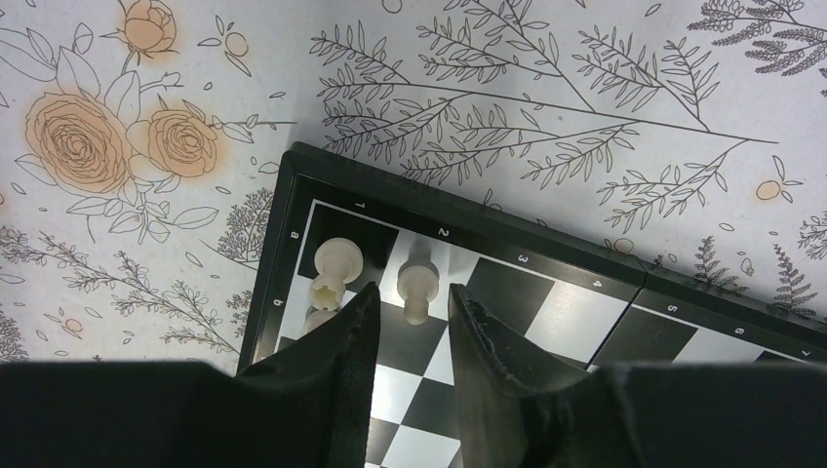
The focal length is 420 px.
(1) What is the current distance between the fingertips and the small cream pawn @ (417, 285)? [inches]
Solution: Approximately 0.2 inches
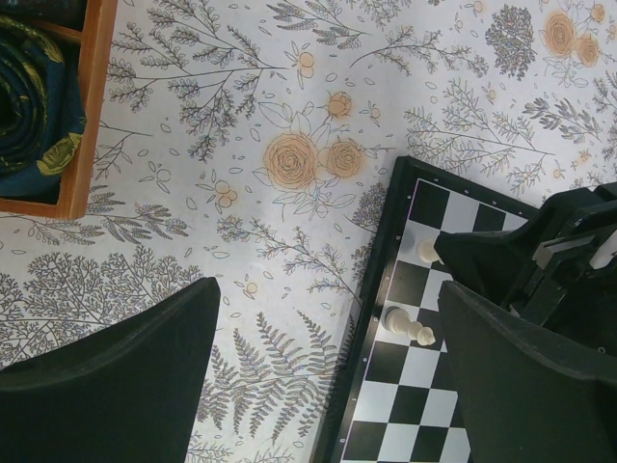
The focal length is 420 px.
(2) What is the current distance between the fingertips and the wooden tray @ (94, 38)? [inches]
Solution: Approximately 6.6 inches
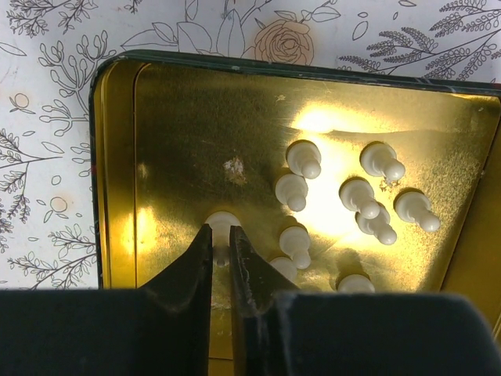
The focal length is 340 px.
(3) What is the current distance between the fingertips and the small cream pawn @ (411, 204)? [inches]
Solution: Approximately 3.6 inches
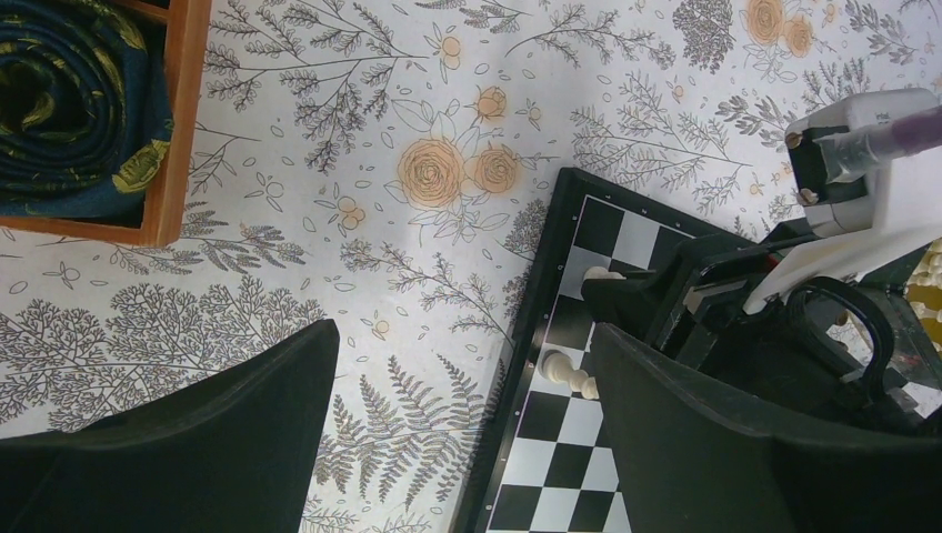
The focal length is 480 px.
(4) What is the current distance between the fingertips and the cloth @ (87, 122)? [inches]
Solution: Approximately 6.7 inches
